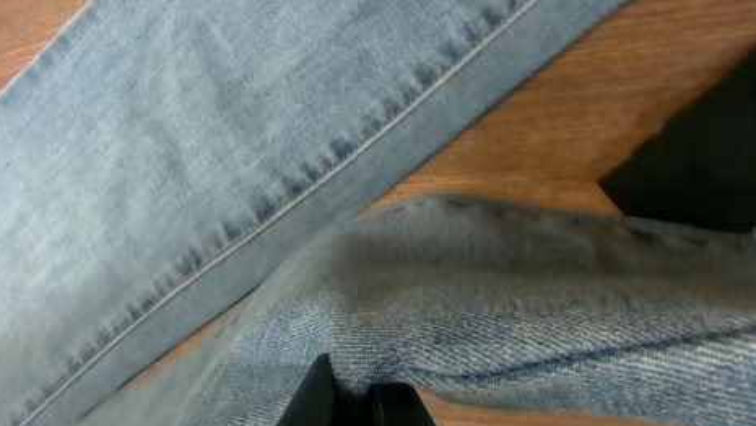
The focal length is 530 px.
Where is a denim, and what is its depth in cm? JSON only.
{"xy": [316, 26], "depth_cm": 22.5}
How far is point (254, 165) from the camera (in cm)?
24.2
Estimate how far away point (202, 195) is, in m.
0.253
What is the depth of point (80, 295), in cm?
28.6
